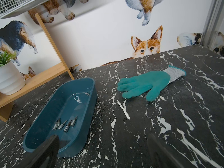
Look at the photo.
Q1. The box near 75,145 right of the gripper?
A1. no

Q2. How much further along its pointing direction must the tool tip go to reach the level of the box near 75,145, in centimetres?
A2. 6.9

